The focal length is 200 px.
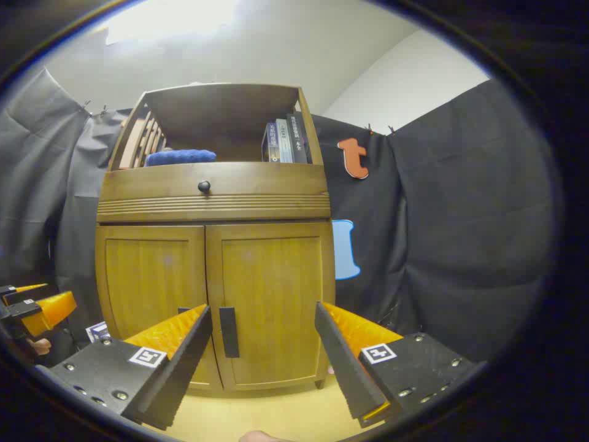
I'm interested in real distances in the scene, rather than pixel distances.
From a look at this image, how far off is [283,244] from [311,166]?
22.8 cm

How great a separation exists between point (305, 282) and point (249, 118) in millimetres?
735

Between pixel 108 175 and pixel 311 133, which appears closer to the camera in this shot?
pixel 108 175

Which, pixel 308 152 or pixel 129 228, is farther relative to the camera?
pixel 308 152

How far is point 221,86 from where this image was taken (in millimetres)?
510

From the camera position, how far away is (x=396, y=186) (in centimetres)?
106.4

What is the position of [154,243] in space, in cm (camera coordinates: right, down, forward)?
(-28.2, 5.2, 32.2)

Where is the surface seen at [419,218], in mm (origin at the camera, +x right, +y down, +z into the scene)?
(708, -16, 945)

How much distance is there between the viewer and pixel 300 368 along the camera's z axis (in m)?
0.35

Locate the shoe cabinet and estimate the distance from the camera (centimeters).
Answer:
(215, 270), 35.3 centimeters

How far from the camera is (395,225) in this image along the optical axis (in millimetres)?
1003

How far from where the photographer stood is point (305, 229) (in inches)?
16.60

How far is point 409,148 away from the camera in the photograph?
3.308 feet

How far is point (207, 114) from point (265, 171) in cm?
50.4

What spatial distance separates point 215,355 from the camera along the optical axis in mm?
309

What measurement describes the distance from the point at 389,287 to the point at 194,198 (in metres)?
1.01

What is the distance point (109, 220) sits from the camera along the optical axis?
11.26 inches

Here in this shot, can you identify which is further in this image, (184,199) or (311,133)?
(311,133)
